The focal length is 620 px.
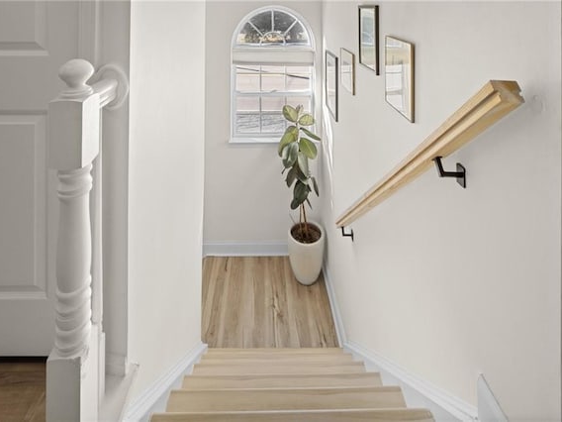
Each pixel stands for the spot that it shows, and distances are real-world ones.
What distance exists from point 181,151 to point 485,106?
171cm

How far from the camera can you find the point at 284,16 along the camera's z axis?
619cm

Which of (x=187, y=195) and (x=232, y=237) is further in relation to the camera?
(x=232, y=237)

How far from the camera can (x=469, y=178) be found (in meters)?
1.71

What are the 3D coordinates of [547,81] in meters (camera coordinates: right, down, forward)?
(0.53, -0.26, 1.25)

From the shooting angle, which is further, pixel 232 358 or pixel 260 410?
pixel 232 358

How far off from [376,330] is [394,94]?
1.17m

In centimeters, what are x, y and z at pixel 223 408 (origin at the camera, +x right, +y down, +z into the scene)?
(-20, 68, 215)

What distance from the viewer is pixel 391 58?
8.76 feet

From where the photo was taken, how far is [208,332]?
4594 mm

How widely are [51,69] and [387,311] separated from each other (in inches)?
67.2

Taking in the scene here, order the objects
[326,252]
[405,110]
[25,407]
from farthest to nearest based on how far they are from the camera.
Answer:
[326,252], [405,110], [25,407]

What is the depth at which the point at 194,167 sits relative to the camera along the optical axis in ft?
10.2

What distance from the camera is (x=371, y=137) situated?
3.13 metres

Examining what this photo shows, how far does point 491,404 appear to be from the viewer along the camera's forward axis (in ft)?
5.19

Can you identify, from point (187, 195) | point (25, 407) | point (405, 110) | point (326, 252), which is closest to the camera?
point (25, 407)

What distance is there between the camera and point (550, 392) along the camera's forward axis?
1292mm

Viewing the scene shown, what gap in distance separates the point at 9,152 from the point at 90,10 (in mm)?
557

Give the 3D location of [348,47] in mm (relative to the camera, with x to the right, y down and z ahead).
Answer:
(432, -1044, 3979)

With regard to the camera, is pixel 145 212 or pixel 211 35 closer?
pixel 145 212

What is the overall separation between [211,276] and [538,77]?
15.4 feet

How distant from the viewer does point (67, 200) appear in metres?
1.44

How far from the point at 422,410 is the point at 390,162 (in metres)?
1.11
